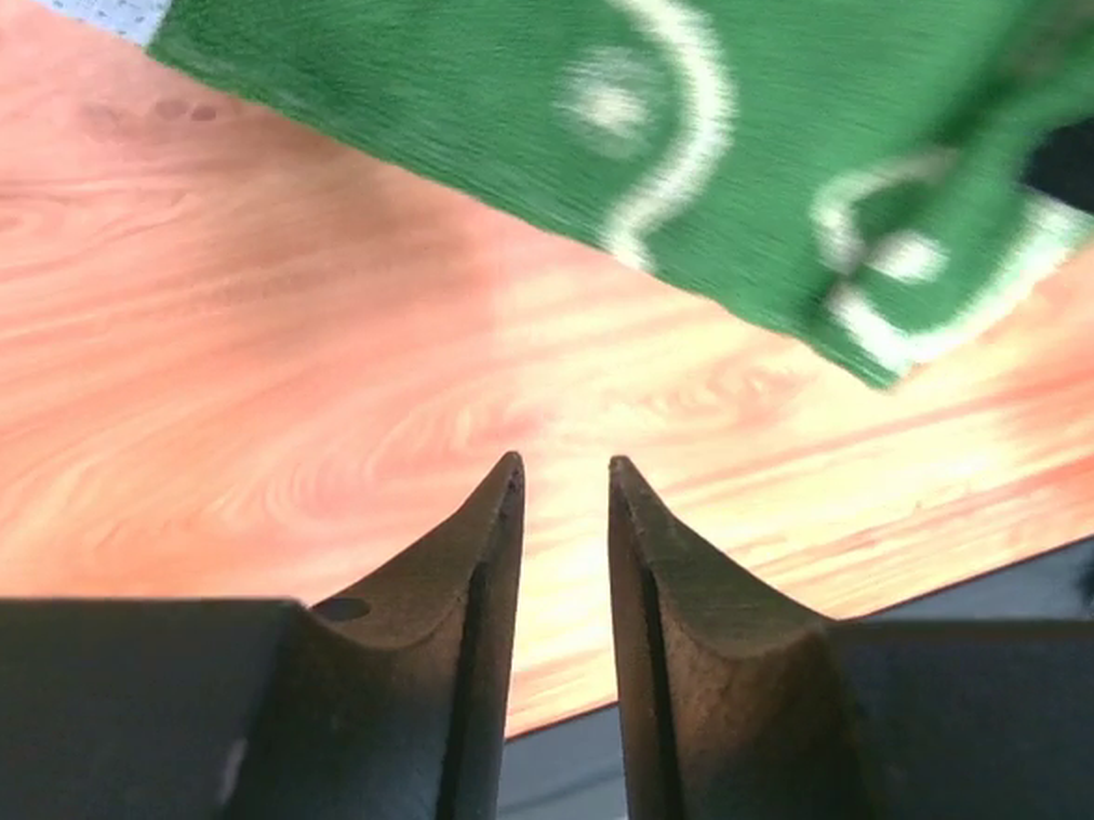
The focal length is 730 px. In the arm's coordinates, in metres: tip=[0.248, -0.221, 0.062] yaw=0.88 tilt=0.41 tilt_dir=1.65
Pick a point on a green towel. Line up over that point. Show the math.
Green towel: pixel (791, 121)
Where the gripper would land: (510, 358)
Offset right in the picture ≈ 0.057 m
Offset up in the picture ≈ 0.061 m
Picture right, in the arm's axes = (cos(yaw), sin(yaw)) = (cos(0.88), sin(0.88)) = (0.637, 0.771)
Picture up, in the arm's axes = (-sin(yaw), cos(yaw)) = (-0.771, 0.637)
Move = offset right · picture right + offset up · picture up = 0.057 · (0.637, 0.771) + 0.061 · (-0.771, 0.637) = (-0.011, 0.083) m
New position = tip + move = (0.248, -0.221) + (-0.011, 0.083) = (0.237, -0.138) m
Length of the move = √((-0.011)² + 0.083²) = 0.084 m
Already lined up (within 0.02 m)? 0.084 ≥ 0.02, so no
